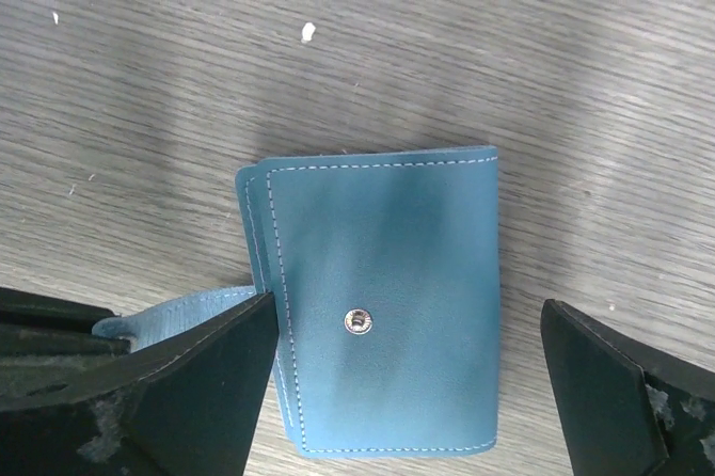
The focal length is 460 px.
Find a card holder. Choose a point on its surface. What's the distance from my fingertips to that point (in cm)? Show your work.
Where the fingertips would meet: pixel (406, 310), depth ≈ 14.9 cm
Card holder: pixel (370, 226), depth ≈ 13.5 cm
Ahead = object depth − fingertip depth = 13.5 − 14.9 = -1.4 cm
Right of the fingertips ≈ -1.0 cm
Down from the fingertips ≈ -2.6 cm
Total distance = √(ahead² + right² + down²) = √((-1.4)² + (-1.0)² + (-2.6)²) = 3.1 cm
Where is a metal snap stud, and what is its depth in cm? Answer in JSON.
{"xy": [358, 319], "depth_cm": 14.5}
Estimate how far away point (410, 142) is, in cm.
14.8
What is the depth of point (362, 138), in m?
0.149
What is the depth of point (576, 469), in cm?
11.8
